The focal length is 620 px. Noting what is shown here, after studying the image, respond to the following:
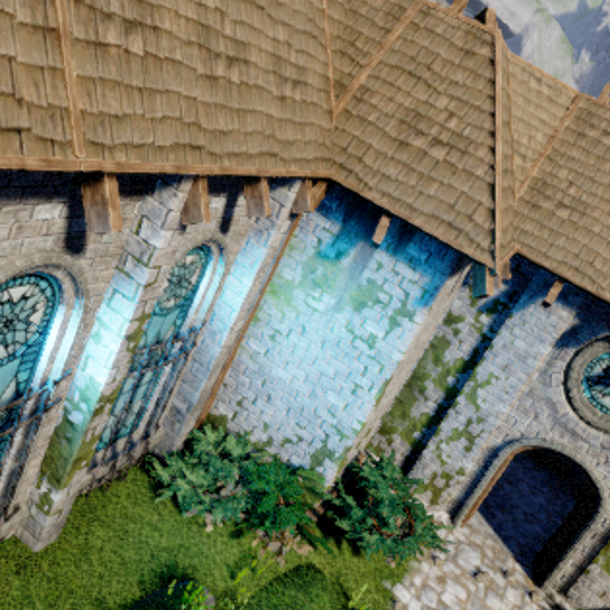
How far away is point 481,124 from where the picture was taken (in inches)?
390

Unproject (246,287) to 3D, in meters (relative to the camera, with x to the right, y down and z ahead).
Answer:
(-0.94, -0.30, 10.06)

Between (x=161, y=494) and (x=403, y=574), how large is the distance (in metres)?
4.88

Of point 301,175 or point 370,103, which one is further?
point 370,103

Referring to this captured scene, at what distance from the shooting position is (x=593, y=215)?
11.8m

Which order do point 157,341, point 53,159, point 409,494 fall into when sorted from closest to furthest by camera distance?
point 53,159 < point 157,341 < point 409,494

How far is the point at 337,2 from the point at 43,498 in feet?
29.9

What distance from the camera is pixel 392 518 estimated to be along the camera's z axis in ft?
37.8

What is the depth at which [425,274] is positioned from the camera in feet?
33.1

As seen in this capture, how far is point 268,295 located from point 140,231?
177 inches

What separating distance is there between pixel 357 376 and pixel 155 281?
4.70 m

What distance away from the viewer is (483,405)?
12.9 meters

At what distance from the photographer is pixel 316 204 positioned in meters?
10.1

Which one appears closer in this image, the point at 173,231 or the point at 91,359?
the point at 173,231

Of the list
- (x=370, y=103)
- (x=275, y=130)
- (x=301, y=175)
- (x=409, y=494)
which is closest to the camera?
(x=275, y=130)

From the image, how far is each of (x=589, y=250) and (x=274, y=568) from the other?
8093 millimetres

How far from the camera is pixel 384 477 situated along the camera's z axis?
41.4ft

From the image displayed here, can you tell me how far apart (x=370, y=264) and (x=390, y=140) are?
206cm

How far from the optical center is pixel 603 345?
39.3 ft

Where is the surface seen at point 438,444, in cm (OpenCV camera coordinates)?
(287, 297, 1348)

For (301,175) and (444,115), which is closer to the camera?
(301,175)

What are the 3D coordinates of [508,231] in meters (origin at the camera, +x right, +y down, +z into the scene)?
(3.63, -1.33, 11.04)

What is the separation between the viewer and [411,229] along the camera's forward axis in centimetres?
1003
